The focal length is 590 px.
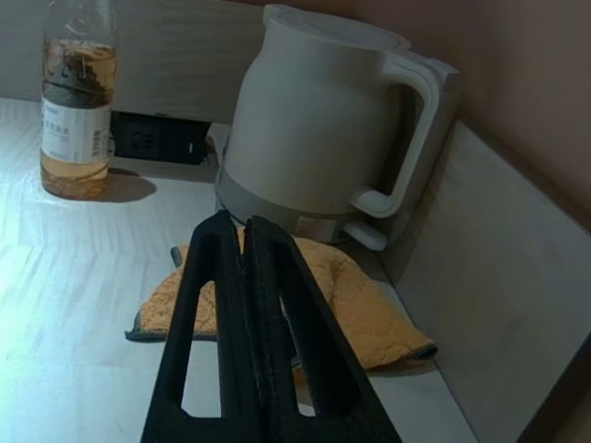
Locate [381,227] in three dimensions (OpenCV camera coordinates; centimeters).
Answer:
(7.0, 0.6, 52.1)

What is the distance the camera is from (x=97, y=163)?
20.79 inches

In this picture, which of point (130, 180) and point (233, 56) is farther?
point (233, 56)

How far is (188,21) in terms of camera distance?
2.301 feet

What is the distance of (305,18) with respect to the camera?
1.652ft

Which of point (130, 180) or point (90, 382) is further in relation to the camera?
point (130, 180)

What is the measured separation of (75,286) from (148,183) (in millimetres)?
187

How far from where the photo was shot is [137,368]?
369mm

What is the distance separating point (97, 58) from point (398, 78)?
240 mm

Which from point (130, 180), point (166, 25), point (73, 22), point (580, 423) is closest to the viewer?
point (580, 423)

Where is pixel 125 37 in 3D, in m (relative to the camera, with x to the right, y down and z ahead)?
(-0.204, -0.220, 0.694)

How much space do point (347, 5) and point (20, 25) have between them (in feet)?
1.27

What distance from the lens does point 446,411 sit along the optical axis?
16.11 inches

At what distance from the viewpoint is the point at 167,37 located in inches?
27.76

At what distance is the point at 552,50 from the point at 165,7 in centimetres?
44.6

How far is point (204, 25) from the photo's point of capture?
2.319 feet

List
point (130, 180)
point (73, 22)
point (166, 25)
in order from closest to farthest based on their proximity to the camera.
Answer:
1. point (73, 22)
2. point (130, 180)
3. point (166, 25)

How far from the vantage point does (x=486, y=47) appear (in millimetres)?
466

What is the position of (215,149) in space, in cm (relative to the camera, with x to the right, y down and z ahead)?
(-9.7, -8.6, 70.2)

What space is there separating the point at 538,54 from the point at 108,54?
12.54 inches

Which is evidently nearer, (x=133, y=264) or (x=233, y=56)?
(x=133, y=264)

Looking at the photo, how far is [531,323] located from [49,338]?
299 millimetres

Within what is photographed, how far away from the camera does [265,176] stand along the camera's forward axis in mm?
501
